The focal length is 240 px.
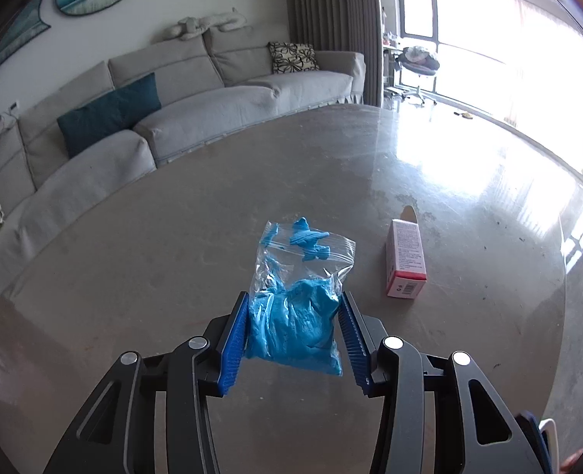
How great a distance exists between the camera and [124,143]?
0.805 metres

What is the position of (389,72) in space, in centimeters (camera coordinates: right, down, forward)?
(151.2, -256.1, 280.5)

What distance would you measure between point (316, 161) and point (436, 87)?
391.6 cm

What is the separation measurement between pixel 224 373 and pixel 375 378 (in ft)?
0.161

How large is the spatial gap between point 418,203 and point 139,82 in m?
1.540

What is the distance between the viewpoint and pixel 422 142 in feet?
1.388

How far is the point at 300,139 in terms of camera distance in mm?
442

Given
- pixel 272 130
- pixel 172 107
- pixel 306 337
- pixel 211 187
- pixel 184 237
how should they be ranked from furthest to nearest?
1. pixel 172 107
2. pixel 272 130
3. pixel 211 187
4. pixel 184 237
5. pixel 306 337

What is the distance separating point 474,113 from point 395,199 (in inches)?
147.29

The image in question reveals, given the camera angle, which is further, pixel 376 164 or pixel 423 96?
pixel 423 96

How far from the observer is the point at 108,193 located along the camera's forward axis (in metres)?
0.779

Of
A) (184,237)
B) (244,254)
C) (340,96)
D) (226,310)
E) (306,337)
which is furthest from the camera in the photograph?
(340,96)

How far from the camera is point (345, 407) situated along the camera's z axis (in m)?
0.129

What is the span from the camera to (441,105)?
2490 mm

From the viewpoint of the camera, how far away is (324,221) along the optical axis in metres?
0.263

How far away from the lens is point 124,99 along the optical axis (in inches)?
36.92

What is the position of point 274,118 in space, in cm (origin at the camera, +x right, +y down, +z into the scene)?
(-9.9, -66.6, 121.9)

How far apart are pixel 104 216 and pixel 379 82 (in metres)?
2.160

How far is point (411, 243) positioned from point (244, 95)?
122.8 cm

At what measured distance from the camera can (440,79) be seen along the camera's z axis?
2.540m

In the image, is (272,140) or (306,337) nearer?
(306,337)

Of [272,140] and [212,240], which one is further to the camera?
[272,140]

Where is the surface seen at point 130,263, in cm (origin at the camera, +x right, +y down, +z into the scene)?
(-19.7, 3.2, 24.3)
